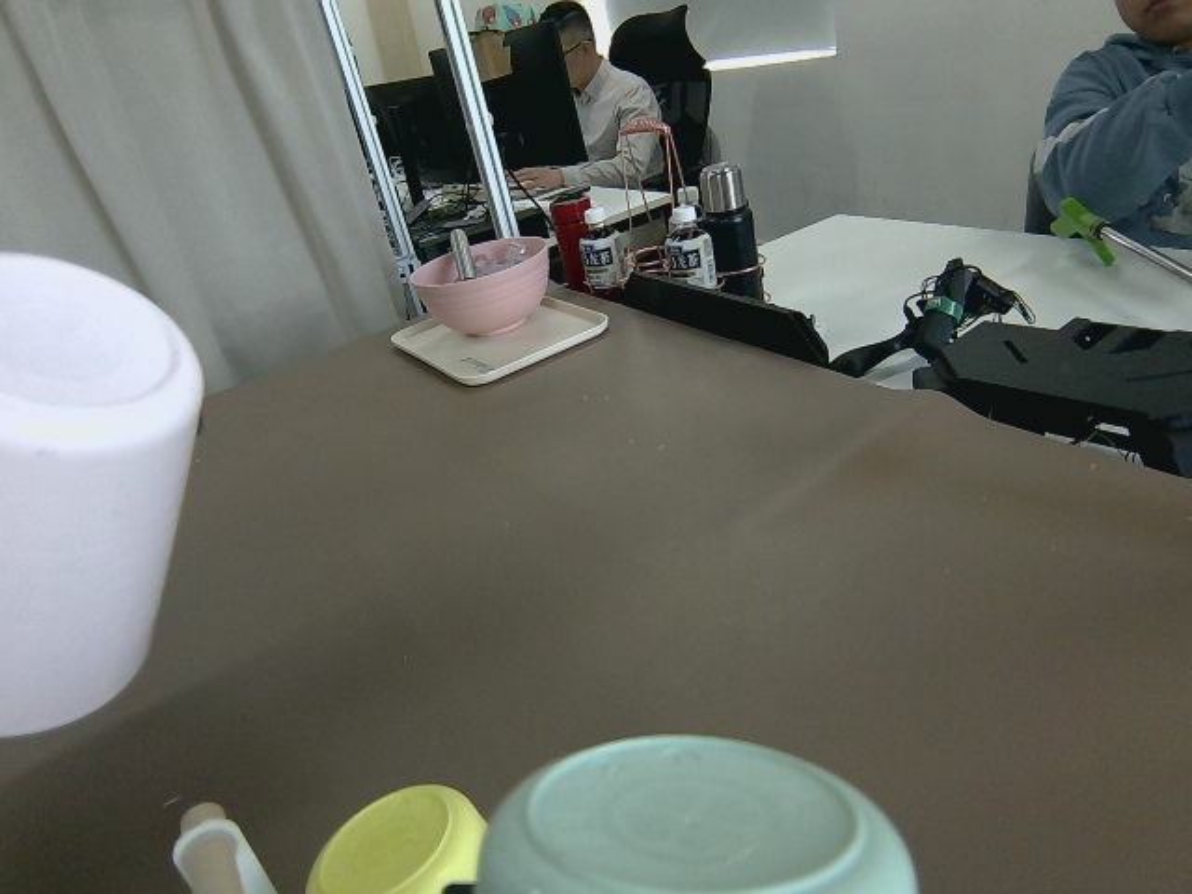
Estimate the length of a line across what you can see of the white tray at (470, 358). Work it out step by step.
Physical size ~ 27.0 cm
Edges: (417, 357), (606, 324)
Size in pixels = sqrt((606 - 417)**2 + (357 - 324)**2) = 192 px
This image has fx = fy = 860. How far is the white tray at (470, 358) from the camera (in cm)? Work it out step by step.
Distance = focal length * physical size / size in pixels = 860 * 27.0 / 192 = 120.9 cm
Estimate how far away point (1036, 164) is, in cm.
138.4
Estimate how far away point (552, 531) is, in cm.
72.1
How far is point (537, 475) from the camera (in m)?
0.815
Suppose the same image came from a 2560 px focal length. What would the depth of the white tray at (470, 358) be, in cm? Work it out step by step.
Distance = focal length * physical size / size in pixels = 2560 * 27.0 / 192 = 360.0 cm
